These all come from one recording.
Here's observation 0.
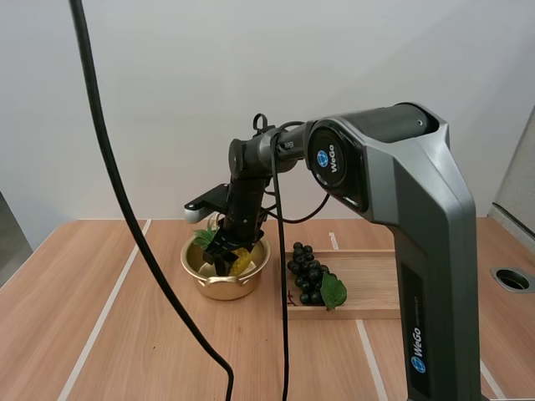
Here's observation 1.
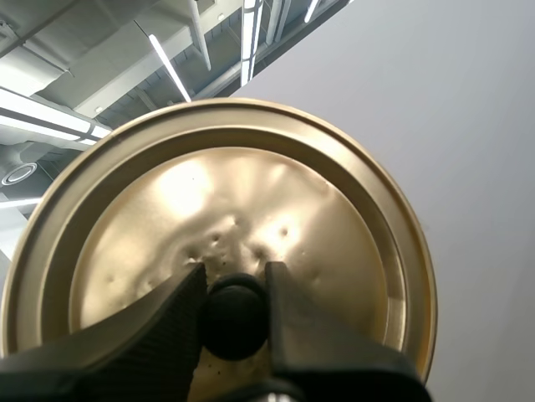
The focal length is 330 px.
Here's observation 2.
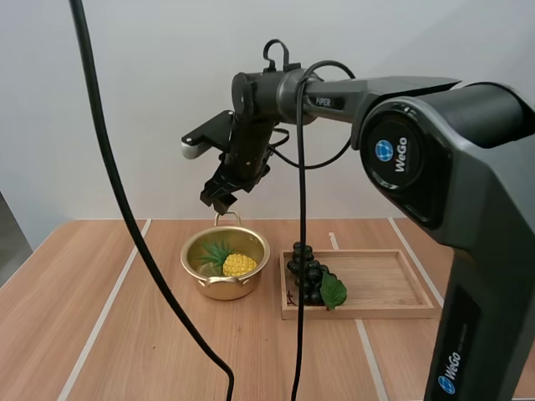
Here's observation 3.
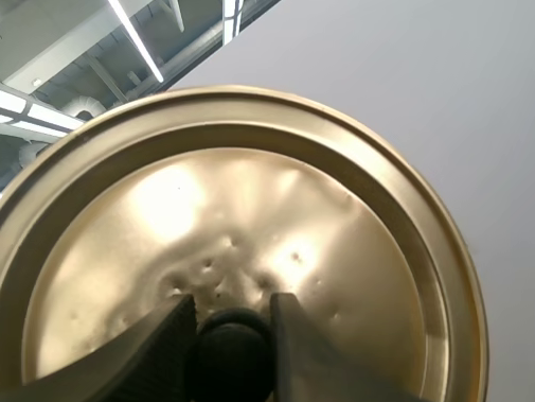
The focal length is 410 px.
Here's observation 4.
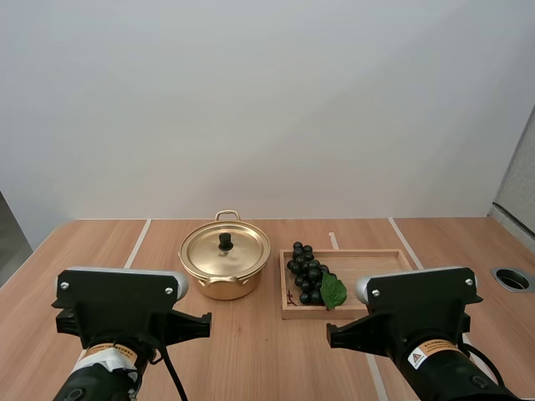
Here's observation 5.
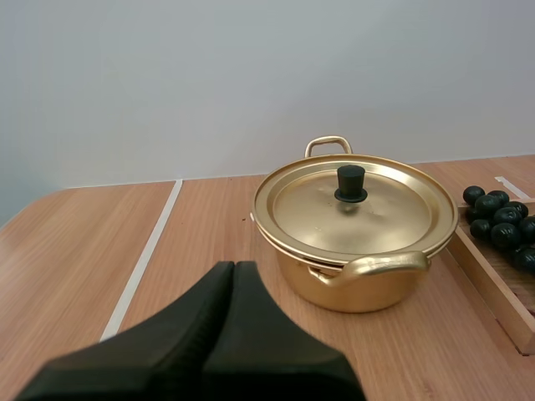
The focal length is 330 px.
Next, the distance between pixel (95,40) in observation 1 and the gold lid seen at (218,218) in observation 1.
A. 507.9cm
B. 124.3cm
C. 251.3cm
C. 251.3cm
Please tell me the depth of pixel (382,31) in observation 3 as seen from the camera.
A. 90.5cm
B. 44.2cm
B. 44.2cm
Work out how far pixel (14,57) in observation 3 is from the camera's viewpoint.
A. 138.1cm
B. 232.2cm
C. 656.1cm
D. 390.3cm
B. 232.2cm
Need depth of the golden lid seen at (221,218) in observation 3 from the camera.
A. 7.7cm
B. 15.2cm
B. 15.2cm
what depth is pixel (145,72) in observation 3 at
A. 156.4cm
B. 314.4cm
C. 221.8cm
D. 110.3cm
B. 314.4cm
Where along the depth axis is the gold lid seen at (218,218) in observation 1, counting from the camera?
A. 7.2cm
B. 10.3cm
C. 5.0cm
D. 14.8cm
D. 14.8cm
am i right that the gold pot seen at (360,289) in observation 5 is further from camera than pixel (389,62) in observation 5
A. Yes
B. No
B. No
